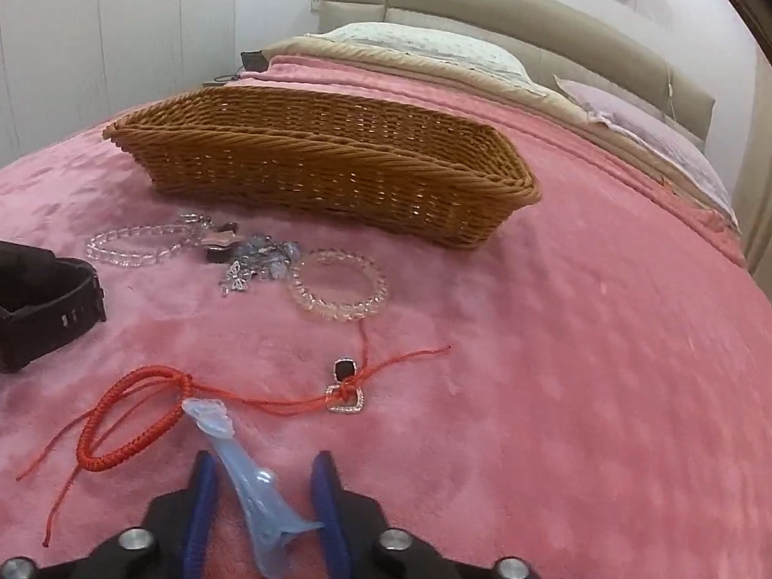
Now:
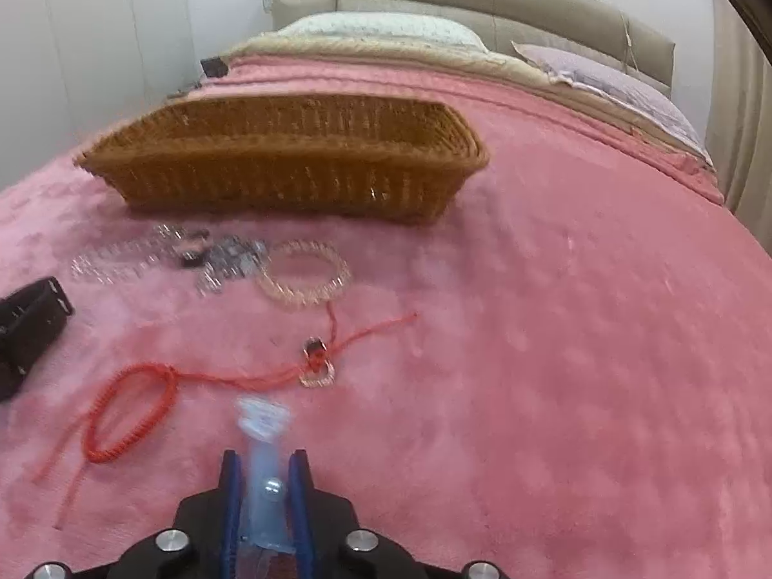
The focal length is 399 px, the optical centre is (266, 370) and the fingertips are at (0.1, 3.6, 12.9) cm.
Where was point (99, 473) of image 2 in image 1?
[92, 482]
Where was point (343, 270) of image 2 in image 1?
[380, 287]
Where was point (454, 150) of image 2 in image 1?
[504, 177]
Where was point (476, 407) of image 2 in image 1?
[506, 453]
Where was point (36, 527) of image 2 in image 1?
[16, 530]
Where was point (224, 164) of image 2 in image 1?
[263, 156]
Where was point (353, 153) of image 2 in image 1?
[403, 164]
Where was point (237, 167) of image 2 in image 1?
[276, 162]
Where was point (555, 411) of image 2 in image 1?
[579, 464]
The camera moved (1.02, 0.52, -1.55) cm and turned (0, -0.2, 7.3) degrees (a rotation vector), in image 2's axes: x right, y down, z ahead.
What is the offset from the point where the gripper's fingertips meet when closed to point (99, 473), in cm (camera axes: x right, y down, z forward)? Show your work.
In image 1: (92, 482)
Lens distortion: large, but it has little effect on this depth
Without the rotation = (92, 482) rotated by (0, 0.2, -7.3) degrees = (109, 503)
Parallax in y = 503 - 473 = 30 px
Pixels from centre = 503 - 370 = 133 px
Depth = (focal length * move down - pixels from centre * move ahead) / parallax = (399 * 0.52 - 133 * (-1.55)) / 30 = (207.48 - (-206.15)) / 30 = 413.63 / 30 = 13.8 cm
Right of the camera ~ -6.3 cm
Down from the camera ~ 3.9 cm
Offset = (right, down, depth) - fingertips = (-6.3, 3.9, 13.8) - (0.1, 3.6, 12.9) = (-6.4, 0.3, 0.9) cm
Between the fingers? no
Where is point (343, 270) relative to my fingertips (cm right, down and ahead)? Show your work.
In image 1: (380, 287)
Lens distortion: small
Without the rotation = (380, 287) rotated by (0, 0.2, -7.3) degrees = (370, 273)
Parallax in x = 370 - 343 = 27 px
Pixels from centre = 370 - 266 = 104 px
Depth = (focal length * move right - pixels from centre * move ahead) / parallax = (399 * 1.02 - 104 * (-1.55)) / 27 = (406.98 - (-161.2)) / 27 = 568.18 / 27 = 21.0 cm
Right of the camera ~ 4.2 cm
Down from the camera ~ -5.5 cm
Offset = (right, down, depth) - fingertips = (4.2, -5.5, 21.0) - (0.1, 3.6, 12.9) = (4.1, -9.1, 8.1) cm
Between the fingers? no
